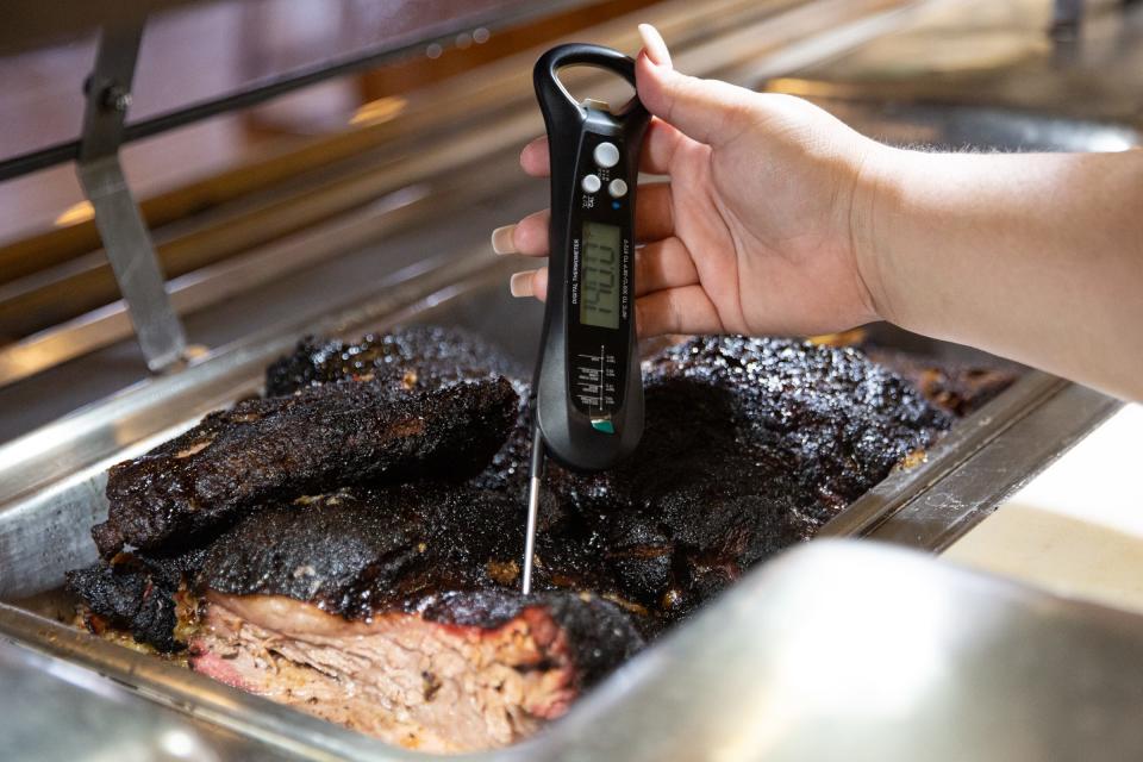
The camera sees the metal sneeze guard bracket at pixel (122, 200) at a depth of 33.9 inches.
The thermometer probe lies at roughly 29.0 inches from the camera.
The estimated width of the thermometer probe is 1.3 inches.
